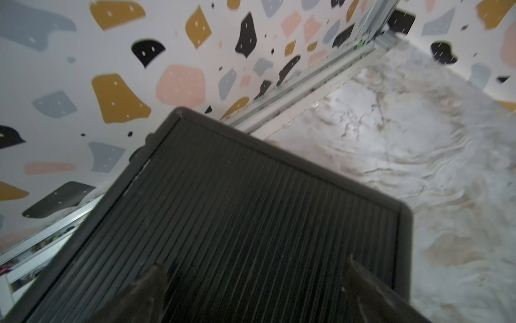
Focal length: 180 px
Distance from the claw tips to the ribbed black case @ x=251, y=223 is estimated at 2.8 cm.
